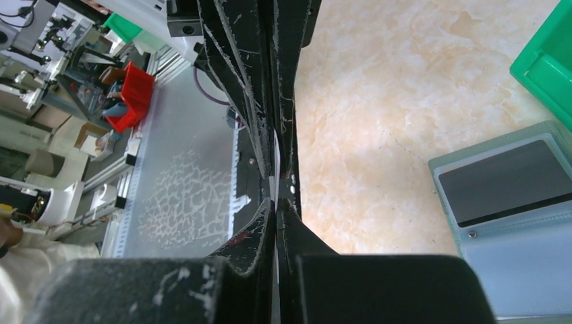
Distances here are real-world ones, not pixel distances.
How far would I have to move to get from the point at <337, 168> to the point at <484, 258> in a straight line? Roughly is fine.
18 cm
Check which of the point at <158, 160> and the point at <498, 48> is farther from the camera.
the point at <158, 160>
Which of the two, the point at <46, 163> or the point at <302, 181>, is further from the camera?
the point at <46, 163>
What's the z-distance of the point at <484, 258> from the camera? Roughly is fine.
25 cm
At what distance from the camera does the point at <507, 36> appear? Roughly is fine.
30 cm
